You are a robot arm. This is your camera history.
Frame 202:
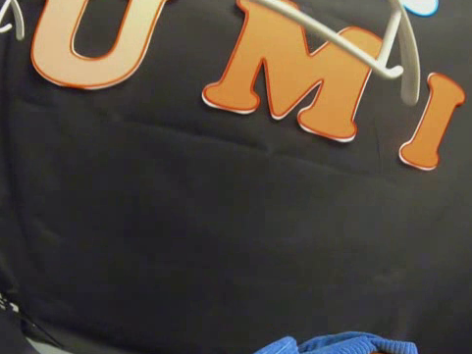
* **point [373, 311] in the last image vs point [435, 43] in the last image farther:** point [373, 311] in the last image
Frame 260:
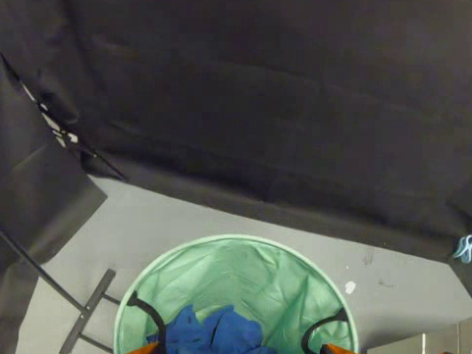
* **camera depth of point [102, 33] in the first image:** 533 mm
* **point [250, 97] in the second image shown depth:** 706 mm
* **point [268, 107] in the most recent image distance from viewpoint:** 718 mm
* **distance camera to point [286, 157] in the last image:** 856 mm
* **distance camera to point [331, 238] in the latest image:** 1214 mm
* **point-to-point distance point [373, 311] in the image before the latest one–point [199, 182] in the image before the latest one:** 709 mm
